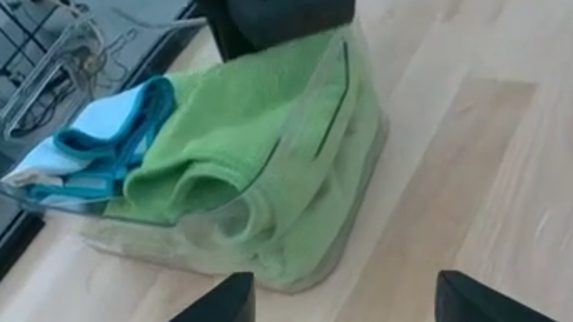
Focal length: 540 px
Give the depth of the spot at x=34, y=94 relative to the camera. (in centimeters) Approximately 43.4 centimetres.
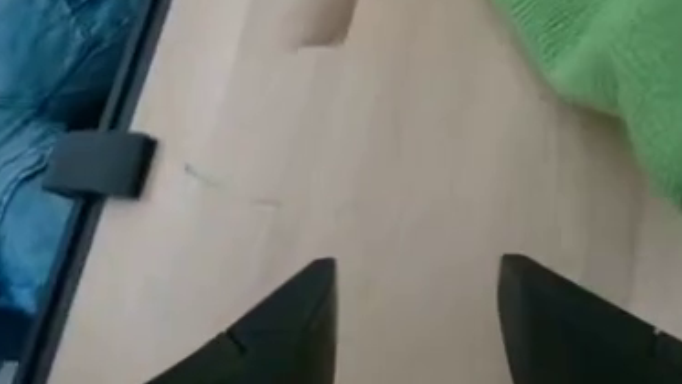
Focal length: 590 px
Give the depth of the spot at x=503, y=233 relative to the camera. (in centimeters) Approximately 15.4 centimetres.
